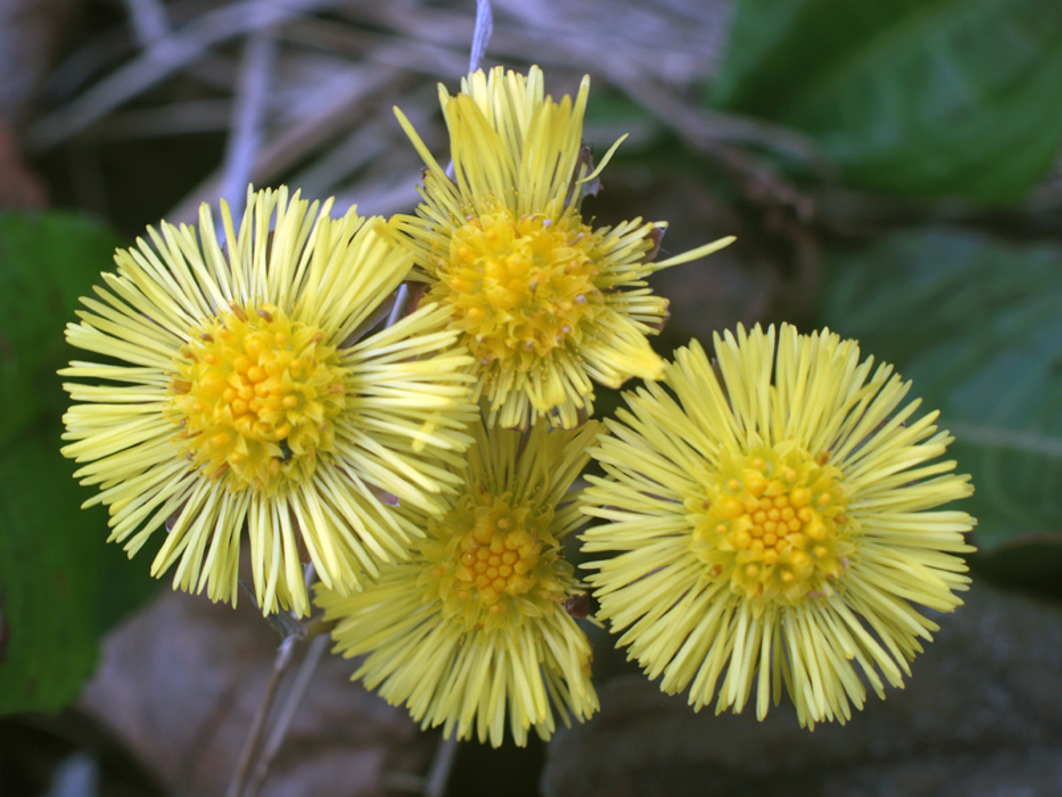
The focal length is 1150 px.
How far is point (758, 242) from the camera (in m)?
0.124
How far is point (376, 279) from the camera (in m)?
0.078
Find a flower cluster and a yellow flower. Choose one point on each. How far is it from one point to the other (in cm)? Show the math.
Flower cluster: at (507, 440), depth ≈ 8.5 cm
Yellow flower: at (264, 400), depth ≈ 8.0 cm
Gap across the image ≈ 1.7 cm
Depth gap = 8.5 − 8.0 = 0.5 cm
Distance = √(gap across the image² + depth gap²) = √(1.7² + 0.5²) = 1.8 cm
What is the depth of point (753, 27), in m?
0.127
